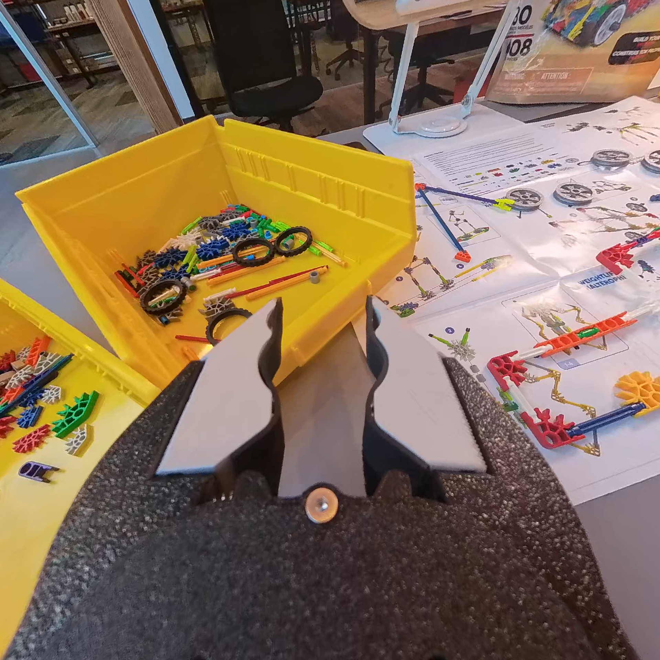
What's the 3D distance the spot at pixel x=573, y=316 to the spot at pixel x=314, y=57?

4.85 meters

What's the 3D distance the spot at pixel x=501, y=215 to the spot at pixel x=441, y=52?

1.94 meters

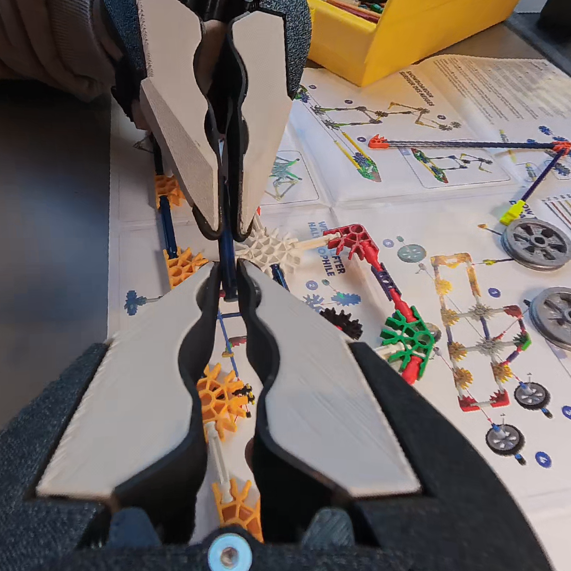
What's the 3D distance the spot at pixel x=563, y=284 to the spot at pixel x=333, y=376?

0.22 meters

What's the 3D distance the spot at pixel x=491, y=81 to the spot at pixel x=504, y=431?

0.34 meters

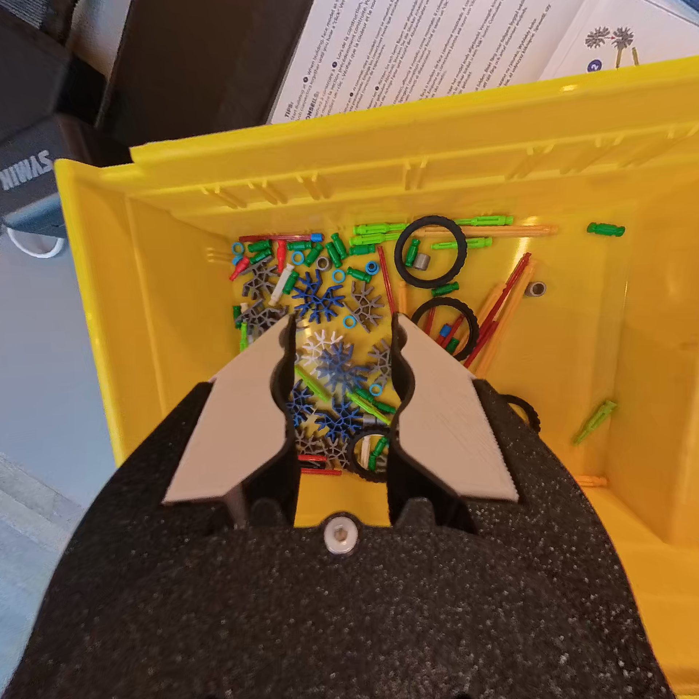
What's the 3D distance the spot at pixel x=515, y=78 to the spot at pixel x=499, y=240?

0.09 meters

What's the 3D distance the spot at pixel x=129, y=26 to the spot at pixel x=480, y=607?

0.35 meters

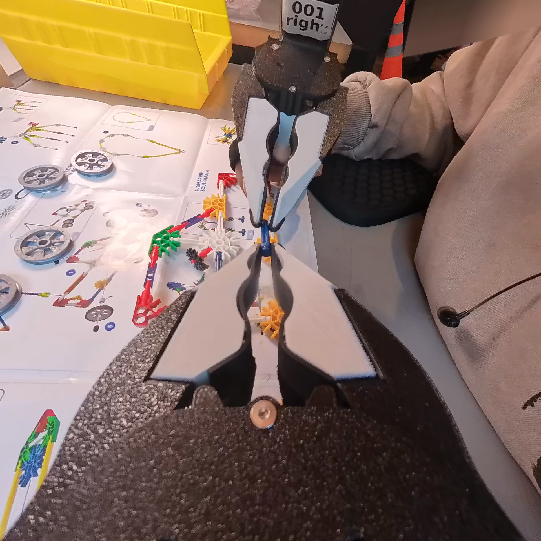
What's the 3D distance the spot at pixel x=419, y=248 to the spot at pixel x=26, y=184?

0.40 meters

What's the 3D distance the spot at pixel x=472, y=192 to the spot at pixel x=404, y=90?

0.16 meters

